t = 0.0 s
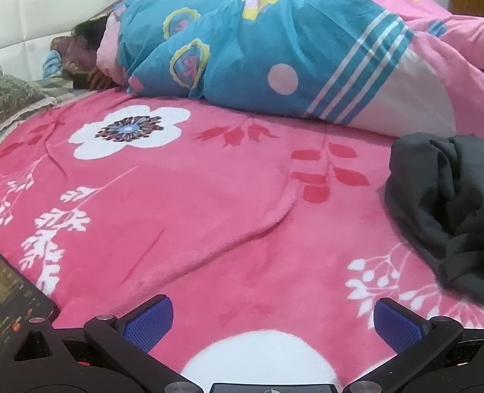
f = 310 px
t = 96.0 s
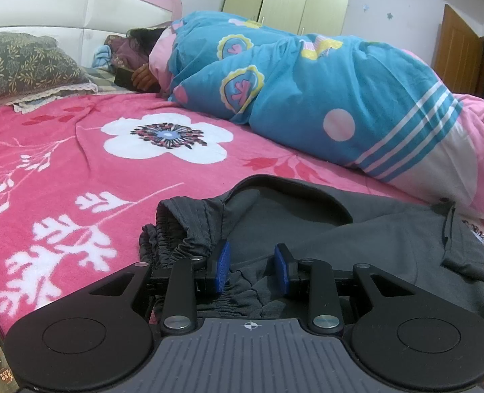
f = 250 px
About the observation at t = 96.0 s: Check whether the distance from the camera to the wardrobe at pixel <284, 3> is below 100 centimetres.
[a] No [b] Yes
a

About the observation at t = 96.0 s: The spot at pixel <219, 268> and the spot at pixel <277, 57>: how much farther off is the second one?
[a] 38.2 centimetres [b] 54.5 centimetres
a

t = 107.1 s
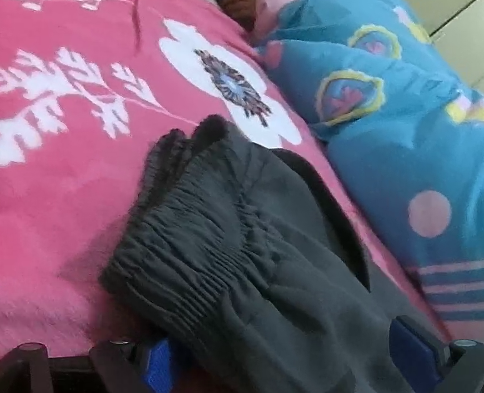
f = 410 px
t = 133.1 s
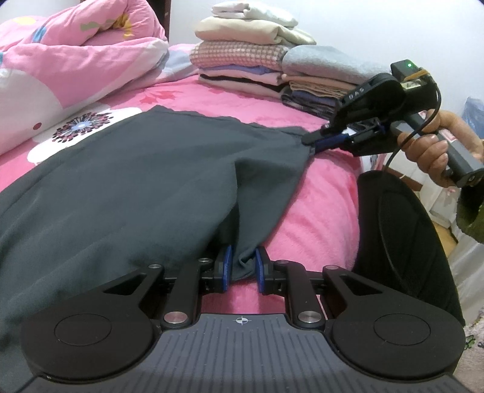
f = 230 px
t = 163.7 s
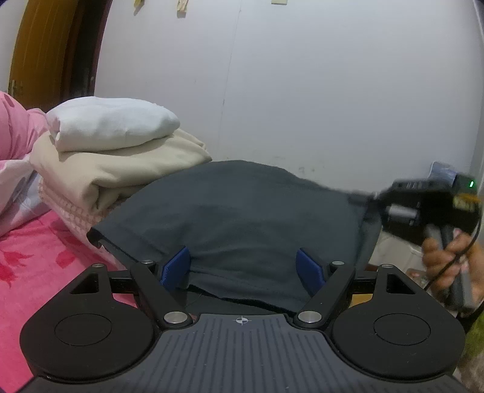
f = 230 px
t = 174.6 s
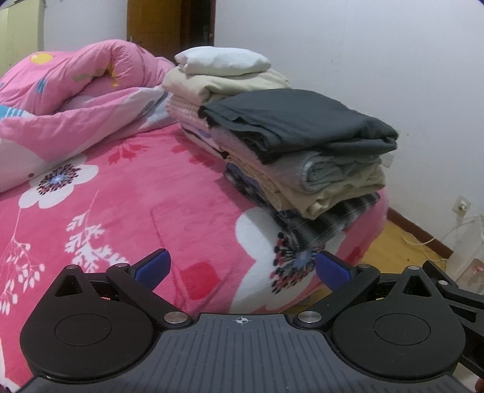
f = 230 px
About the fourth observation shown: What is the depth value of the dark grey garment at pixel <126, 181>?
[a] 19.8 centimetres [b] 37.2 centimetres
a

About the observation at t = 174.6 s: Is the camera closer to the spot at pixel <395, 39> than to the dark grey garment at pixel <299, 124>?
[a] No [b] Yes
a

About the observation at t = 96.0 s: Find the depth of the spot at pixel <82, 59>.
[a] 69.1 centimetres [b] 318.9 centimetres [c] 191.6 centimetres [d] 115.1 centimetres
a

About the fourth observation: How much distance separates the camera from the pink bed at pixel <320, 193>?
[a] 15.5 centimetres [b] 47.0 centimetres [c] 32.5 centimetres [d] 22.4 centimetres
d

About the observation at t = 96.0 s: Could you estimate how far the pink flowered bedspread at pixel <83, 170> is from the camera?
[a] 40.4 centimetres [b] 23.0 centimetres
b

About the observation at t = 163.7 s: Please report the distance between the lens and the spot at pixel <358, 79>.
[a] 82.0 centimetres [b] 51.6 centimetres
a

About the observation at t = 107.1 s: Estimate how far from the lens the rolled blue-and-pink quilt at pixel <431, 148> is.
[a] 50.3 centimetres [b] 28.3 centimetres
a

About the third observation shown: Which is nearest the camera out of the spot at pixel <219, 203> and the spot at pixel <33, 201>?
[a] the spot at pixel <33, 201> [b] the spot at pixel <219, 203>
a

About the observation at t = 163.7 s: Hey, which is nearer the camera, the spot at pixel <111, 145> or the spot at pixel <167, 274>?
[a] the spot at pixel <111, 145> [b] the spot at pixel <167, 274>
b

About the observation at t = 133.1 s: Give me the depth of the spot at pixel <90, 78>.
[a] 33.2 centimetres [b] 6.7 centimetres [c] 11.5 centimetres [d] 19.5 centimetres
a

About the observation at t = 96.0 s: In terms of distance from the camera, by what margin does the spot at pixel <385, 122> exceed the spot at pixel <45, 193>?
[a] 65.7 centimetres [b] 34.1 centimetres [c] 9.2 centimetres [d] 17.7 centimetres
d

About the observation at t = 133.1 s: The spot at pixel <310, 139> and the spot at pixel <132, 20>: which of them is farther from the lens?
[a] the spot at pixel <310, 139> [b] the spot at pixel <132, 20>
b

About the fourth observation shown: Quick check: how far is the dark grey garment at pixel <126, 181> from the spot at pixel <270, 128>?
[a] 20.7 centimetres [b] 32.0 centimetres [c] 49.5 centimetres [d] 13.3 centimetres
a

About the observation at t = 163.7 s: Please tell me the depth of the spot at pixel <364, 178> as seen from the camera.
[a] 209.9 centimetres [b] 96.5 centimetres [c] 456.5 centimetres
b

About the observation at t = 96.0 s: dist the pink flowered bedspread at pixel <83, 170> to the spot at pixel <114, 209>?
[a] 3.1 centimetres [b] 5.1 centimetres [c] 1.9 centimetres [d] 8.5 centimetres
d

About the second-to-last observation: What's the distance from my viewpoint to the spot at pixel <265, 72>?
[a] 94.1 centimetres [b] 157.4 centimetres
a

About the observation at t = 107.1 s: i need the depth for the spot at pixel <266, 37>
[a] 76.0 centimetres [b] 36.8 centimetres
a

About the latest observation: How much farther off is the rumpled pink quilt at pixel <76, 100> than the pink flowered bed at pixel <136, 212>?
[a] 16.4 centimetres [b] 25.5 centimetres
a

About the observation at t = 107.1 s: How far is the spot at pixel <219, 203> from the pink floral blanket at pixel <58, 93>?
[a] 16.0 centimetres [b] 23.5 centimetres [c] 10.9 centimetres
c

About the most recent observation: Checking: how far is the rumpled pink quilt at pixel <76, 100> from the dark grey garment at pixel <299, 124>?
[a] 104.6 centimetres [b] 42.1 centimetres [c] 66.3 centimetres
c

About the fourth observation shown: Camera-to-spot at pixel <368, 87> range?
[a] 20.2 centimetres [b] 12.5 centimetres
a

